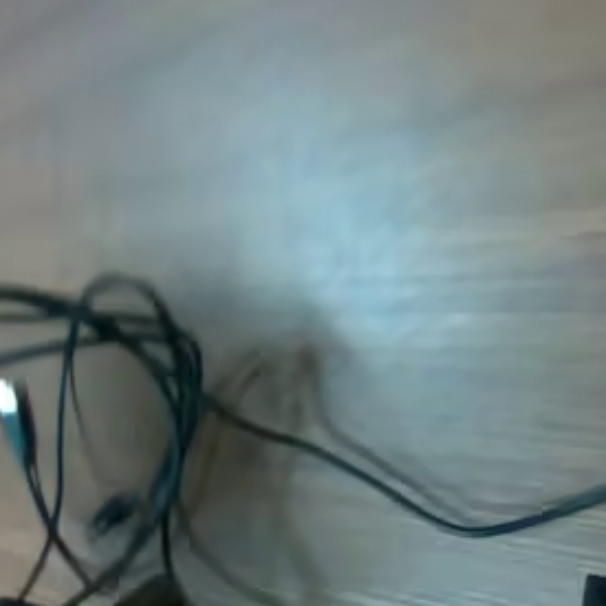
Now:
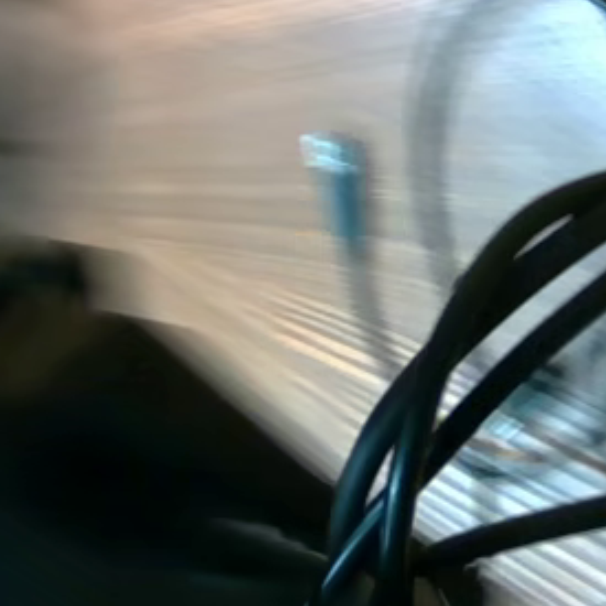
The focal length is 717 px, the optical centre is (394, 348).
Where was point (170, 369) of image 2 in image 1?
moved
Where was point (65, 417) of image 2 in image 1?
moved
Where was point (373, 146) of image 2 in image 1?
[35, 392]
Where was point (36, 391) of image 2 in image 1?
moved
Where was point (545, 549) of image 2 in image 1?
out of view
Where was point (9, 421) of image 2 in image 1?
moved
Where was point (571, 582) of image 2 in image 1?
out of view
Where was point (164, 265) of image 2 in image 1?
out of view
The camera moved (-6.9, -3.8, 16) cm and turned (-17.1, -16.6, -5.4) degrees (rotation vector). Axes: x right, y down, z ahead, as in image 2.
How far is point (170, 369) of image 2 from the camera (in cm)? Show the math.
Same point in image 1: it moved, so can't triangulate
Depth ≈ 12.1 cm
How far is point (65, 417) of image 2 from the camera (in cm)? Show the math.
Same point in image 1: it moved, so can't triangulate
Depth ≈ 11.1 cm
